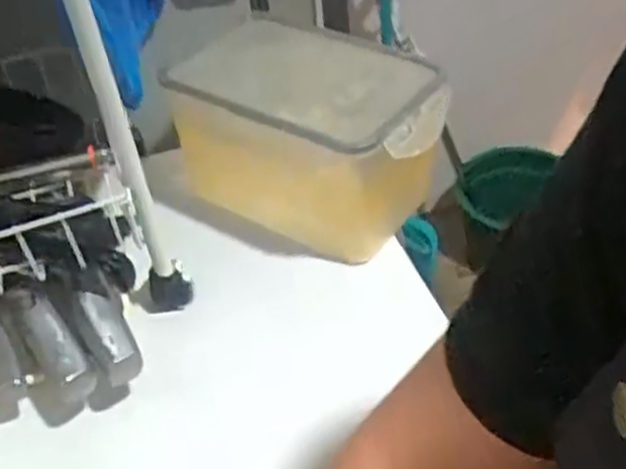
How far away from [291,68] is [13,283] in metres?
0.243

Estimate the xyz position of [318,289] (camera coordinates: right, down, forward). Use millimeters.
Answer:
(4, 45, 618)

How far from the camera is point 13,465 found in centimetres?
59.9

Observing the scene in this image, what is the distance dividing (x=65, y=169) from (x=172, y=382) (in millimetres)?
199

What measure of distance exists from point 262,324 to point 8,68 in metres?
0.287

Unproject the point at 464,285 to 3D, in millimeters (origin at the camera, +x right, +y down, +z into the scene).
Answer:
(350, 119, 1763)

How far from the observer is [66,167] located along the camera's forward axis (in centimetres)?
55.5

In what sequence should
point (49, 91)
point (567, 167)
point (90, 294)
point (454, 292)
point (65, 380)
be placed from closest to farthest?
1. point (567, 167)
2. point (65, 380)
3. point (90, 294)
4. point (49, 91)
5. point (454, 292)

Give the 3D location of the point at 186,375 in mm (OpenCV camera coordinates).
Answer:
(-106, 118, 641)

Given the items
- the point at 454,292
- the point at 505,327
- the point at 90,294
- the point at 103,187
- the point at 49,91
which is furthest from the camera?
the point at 454,292

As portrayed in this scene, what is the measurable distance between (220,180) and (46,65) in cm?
15.8

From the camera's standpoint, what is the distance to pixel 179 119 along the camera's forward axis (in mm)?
596

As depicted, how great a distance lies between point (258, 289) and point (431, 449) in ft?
1.120

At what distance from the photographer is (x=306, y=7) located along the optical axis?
2.601ft

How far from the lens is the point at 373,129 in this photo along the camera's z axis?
19.45 inches

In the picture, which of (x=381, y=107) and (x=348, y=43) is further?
(x=348, y=43)

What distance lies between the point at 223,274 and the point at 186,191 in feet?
0.286

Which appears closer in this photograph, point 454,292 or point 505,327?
point 505,327

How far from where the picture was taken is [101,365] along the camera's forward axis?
477mm

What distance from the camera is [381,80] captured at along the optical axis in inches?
20.87

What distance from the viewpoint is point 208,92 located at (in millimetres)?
548

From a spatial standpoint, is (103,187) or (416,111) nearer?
(416,111)

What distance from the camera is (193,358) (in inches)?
25.08
